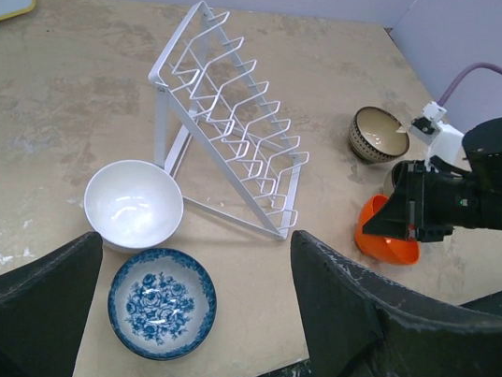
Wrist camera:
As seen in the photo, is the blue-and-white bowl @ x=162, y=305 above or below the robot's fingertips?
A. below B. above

A

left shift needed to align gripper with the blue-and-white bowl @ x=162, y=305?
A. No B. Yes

B

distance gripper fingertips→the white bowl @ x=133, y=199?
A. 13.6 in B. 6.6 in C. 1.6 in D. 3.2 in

A

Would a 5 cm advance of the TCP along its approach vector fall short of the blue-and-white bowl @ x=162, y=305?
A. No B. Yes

B

